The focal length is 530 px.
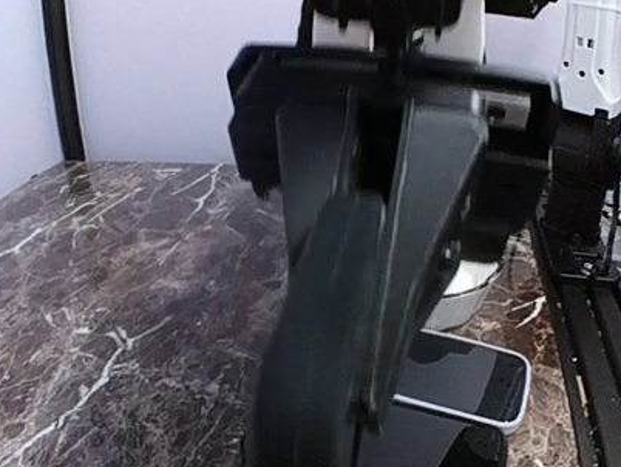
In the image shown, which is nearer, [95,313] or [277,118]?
[277,118]

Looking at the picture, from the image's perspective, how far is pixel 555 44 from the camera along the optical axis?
635 mm

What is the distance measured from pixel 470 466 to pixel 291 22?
631 millimetres

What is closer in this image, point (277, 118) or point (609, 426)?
point (277, 118)

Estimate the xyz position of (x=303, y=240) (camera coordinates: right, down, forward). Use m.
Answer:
(-0.002, 0.002, 0.123)

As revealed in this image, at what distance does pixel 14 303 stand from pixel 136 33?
0.503 metres

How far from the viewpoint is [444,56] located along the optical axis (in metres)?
0.153

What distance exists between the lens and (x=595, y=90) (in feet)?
1.370

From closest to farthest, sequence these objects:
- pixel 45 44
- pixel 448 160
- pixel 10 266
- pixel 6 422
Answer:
pixel 448 160
pixel 6 422
pixel 10 266
pixel 45 44

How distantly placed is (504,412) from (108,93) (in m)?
0.784

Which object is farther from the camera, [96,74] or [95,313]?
[96,74]

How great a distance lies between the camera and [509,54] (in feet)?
2.164

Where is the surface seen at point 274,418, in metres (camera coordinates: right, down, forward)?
(-0.005, 0.023, 0.064)

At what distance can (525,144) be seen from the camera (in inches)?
5.92

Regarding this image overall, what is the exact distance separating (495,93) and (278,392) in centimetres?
11.7

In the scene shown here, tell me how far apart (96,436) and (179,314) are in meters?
0.140

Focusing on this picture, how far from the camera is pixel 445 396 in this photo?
0.318 metres

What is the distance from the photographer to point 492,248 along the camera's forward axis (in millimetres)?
172

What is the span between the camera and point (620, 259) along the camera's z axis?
1.582 ft

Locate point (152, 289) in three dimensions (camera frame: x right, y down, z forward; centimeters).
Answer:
(-14.3, 4.9, 46.2)

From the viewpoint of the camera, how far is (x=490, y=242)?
0.555 feet

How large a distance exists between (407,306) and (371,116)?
2.25 inches

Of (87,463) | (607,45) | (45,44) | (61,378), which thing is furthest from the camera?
(45,44)
